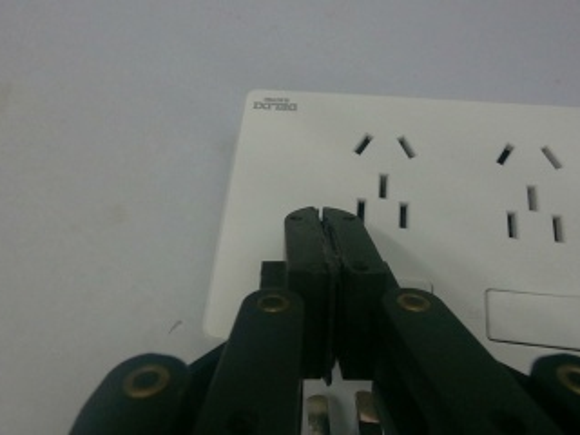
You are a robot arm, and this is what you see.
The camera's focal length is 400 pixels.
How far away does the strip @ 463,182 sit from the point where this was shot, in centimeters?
12.2 centimeters
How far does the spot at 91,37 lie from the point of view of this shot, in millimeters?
185 millimeters
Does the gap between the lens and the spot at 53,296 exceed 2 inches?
yes
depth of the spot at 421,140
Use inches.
5.0 inches
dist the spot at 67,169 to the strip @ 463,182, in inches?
6.0 inches
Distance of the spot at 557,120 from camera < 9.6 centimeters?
no
